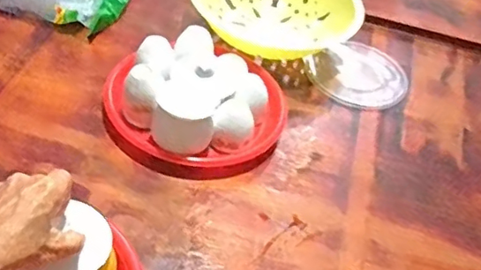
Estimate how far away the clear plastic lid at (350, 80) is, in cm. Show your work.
Edges: (305, 59), (405, 96)
Actual size: about 15.6 cm
Apparent size = sqrt((405 - 305)^2 + (96 - 59)^2) = 107 px
Focal length: about 540 px
Depth = focal length * actual size / apparent size = 540 * 15.6 / 107 = 78.7 cm
